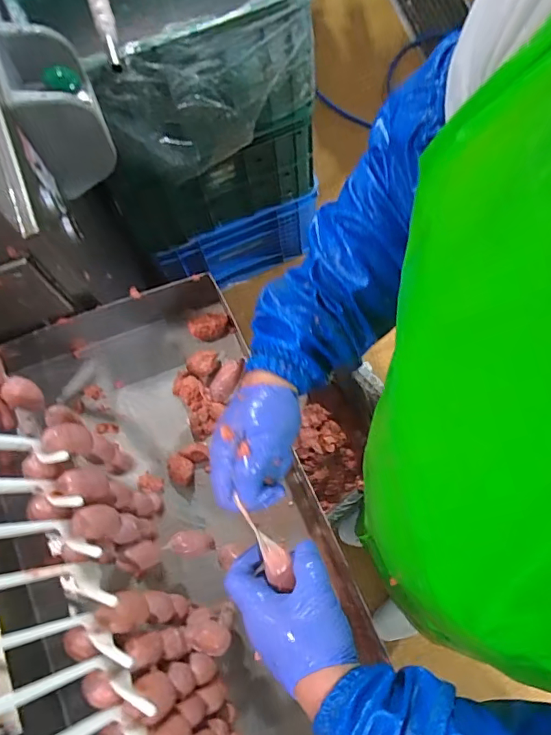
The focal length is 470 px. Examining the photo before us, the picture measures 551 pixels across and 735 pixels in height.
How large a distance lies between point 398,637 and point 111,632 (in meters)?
0.987

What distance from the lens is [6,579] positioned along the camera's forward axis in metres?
0.337

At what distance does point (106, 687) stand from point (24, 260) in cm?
48.2

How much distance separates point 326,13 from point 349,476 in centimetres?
183.6

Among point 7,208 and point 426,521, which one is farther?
point 7,208

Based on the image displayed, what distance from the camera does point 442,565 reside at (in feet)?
0.950

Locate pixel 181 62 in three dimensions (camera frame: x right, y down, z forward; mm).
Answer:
(-151, -510, 958)

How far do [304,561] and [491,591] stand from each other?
16.3 centimetres

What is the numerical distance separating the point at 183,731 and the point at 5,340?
1.824ft

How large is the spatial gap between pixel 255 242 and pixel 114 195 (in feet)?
1.410

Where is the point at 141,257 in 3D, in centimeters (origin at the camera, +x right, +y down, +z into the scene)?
(-32.2, -24.7, 130.3)

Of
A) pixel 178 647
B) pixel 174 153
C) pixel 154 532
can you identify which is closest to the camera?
pixel 178 647

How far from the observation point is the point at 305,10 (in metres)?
0.979

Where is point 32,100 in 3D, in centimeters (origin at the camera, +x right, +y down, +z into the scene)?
(-29.7, -31.8, 70.6)

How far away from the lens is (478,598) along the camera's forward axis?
0.848 ft

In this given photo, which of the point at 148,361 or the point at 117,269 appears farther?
the point at 117,269

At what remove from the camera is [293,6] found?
3.138 ft

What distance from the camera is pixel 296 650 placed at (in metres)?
0.331

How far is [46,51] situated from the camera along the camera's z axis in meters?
0.794

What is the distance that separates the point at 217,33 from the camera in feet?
3.103

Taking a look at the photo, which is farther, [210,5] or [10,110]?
[210,5]

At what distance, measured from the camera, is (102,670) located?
1.128 feet

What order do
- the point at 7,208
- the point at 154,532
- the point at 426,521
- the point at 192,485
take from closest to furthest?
the point at 426,521 → the point at 154,532 → the point at 7,208 → the point at 192,485
